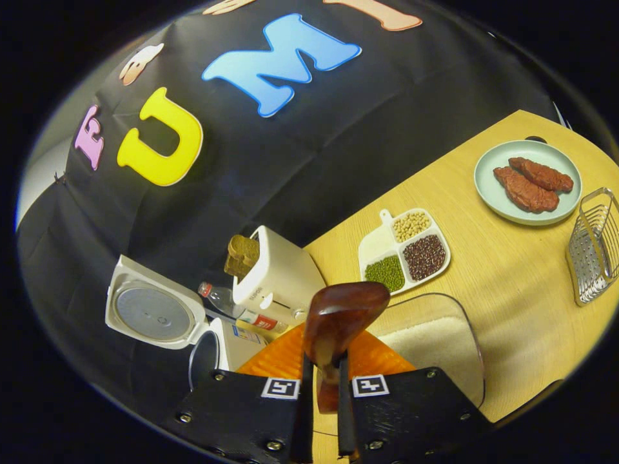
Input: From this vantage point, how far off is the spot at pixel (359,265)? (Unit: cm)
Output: The camera is 39.2 centimeters from the spot at pixel (359,265).
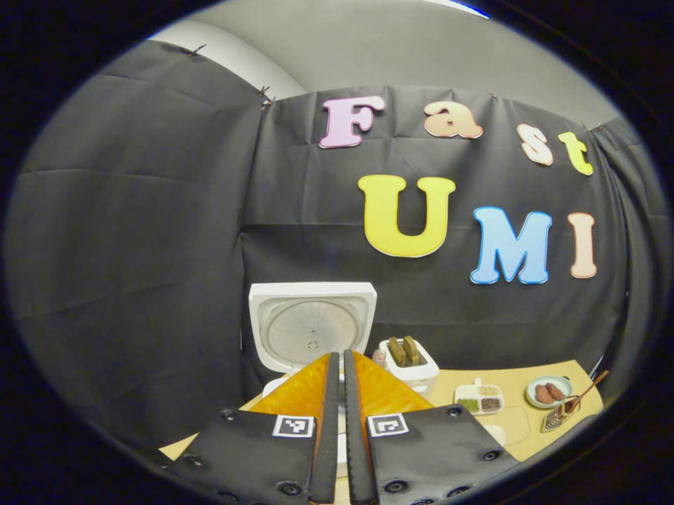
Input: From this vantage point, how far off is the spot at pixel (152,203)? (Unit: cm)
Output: The camera is 55.6 centimeters from the spot at pixel (152,203).
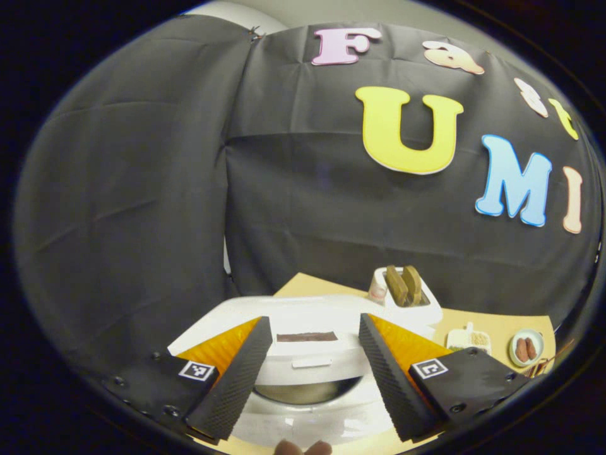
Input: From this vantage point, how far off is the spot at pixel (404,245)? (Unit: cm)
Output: The camera is 63.6 centimeters from the spot at pixel (404,245).
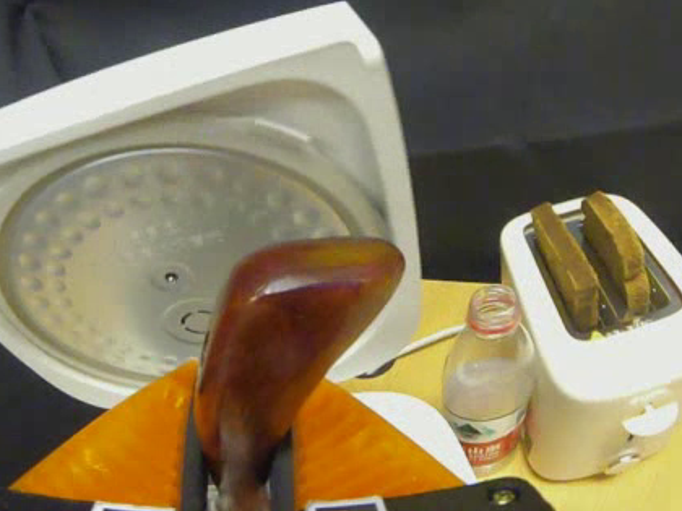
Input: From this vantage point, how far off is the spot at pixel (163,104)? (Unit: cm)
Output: The camera is 16.5 centimeters from the spot at pixel (163,104).
